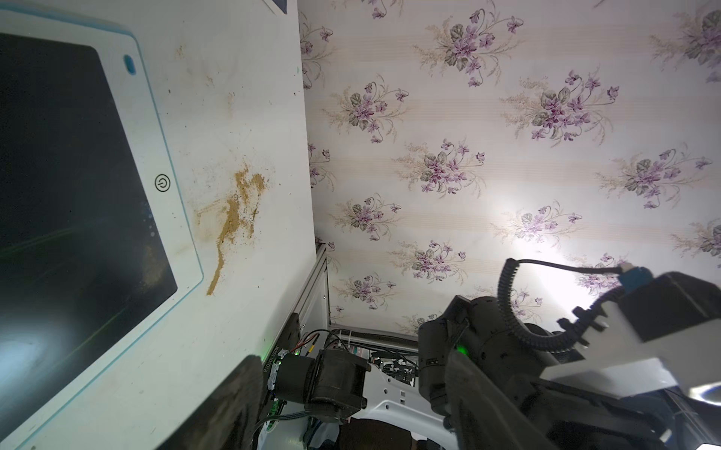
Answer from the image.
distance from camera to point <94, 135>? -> In camera coordinates, point <94, 135> has a depth of 15.4 cm.
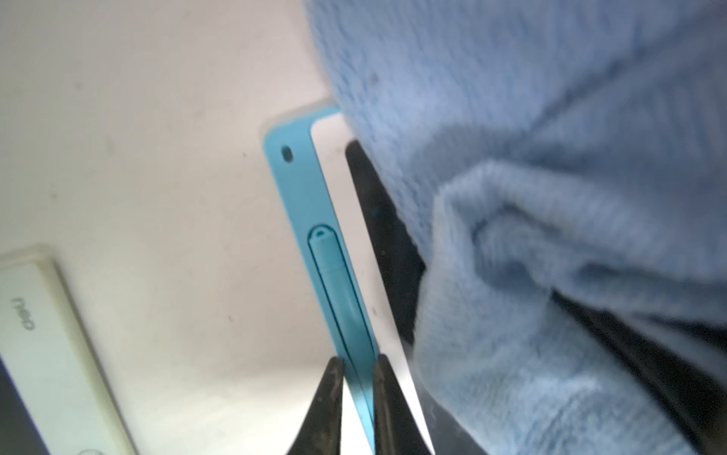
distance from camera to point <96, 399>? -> In camera coordinates, point <96, 399> has a depth of 8.6 cm.
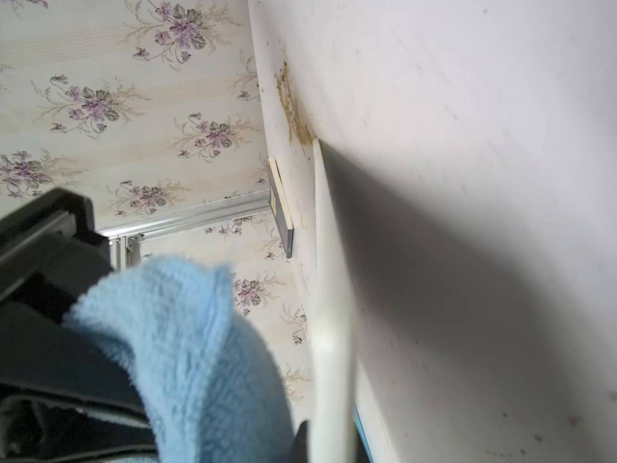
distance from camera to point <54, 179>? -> In camera coordinates, point <54, 179> has a depth of 74.3 cm.
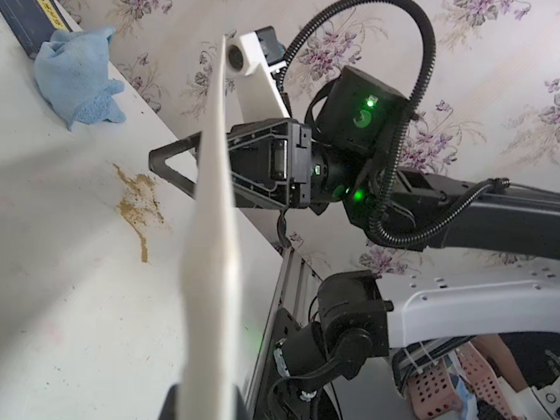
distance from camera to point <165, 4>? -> In camera coordinates, point <165, 4> has a depth of 75.7 cm.
